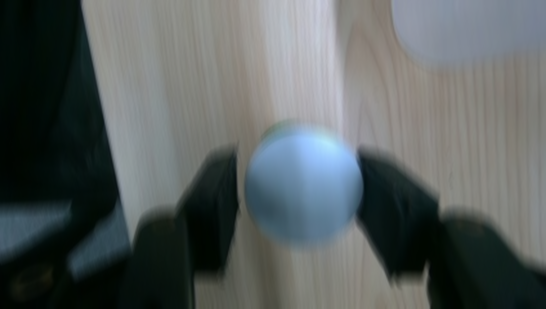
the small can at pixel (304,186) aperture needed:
38mm.
